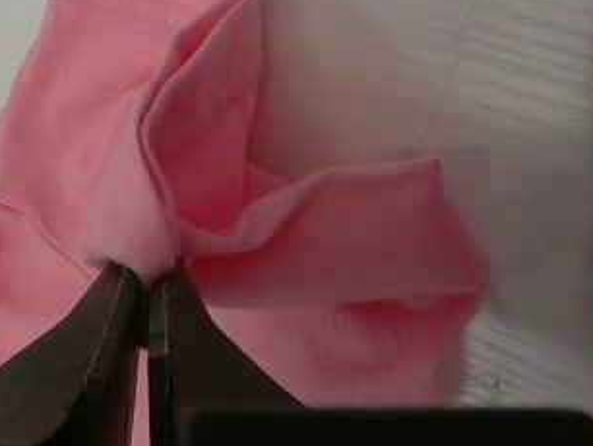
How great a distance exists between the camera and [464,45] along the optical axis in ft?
0.571

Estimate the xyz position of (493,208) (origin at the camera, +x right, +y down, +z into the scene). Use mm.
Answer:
(43, -3, 179)

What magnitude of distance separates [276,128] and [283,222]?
3.5cm

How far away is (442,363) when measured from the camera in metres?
0.190

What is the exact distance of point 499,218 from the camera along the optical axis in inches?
7.03

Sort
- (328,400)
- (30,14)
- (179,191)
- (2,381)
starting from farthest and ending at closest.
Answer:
(30,14)
(328,400)
(179,191)
(2,381)

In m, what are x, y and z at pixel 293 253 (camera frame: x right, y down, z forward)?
(-0.001, 0.007, 0.173)

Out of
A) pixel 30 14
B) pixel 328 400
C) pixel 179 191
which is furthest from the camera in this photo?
pixel 30 14

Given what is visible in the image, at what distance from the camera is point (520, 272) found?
0.587ft

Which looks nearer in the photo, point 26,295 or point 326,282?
point 326,282

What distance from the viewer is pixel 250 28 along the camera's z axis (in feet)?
0.616

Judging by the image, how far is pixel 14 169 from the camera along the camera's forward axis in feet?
0.721

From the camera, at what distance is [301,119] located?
19.3 cm

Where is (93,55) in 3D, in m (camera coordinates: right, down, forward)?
(-0.057, -0.048, 0.208)

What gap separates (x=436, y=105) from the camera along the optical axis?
17.9 cm

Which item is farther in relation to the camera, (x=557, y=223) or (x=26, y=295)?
(x=26, y=295)

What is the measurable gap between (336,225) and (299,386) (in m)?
0.048

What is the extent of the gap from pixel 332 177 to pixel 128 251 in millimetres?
56

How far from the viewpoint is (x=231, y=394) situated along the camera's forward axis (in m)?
0.081

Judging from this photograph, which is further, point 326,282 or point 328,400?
point 328,400

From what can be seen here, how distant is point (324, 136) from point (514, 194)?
46 millimetres

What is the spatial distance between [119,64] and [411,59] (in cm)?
8.0

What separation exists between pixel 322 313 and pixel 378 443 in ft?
0.520
